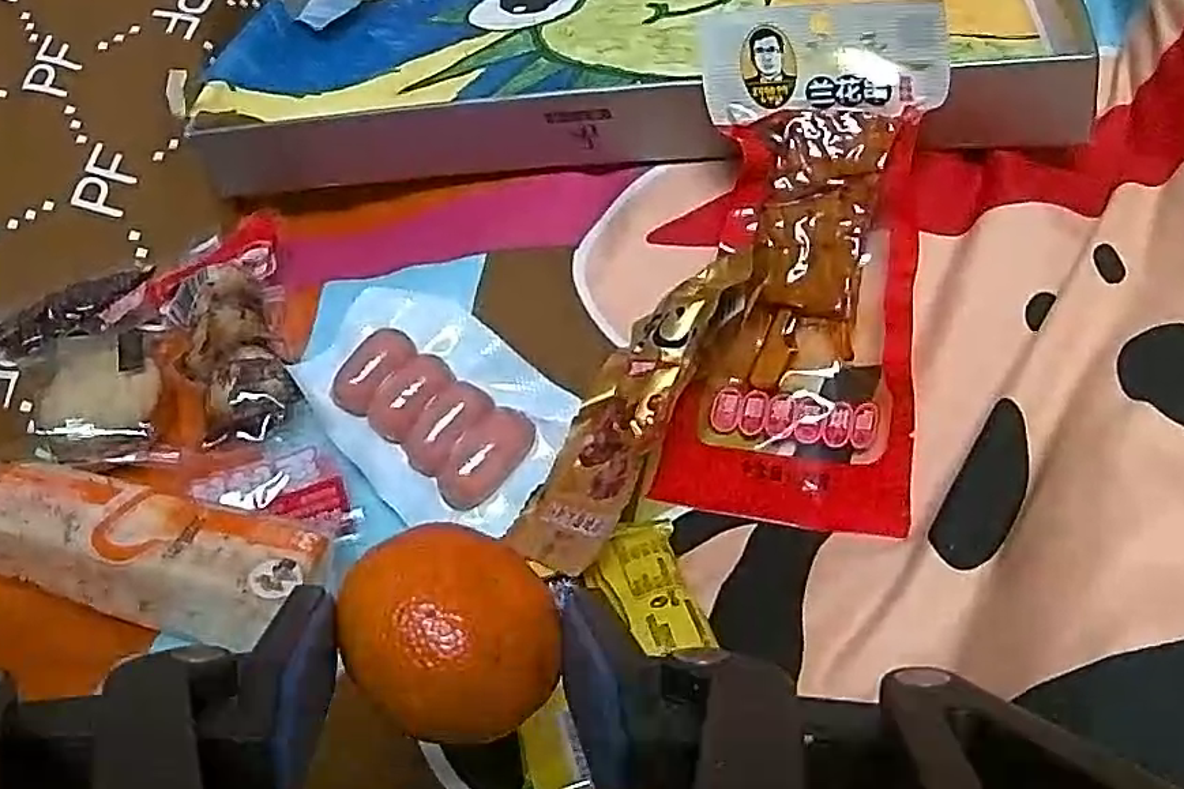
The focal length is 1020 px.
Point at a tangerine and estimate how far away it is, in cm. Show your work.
Position in the image: (448, 626)
Edge pixels: (378, 704), (523, 559)
Size in the image = √((523 - 378)² + (704 - 559)²) = 205 px
Physical size ≈ 2.9 cm
Depth = focal length × physical size / size in the image = 1020 × 2.9 / 205 = 14.4 cm
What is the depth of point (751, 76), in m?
0.306
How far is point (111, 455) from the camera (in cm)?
34.3
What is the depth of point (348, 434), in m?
0.319
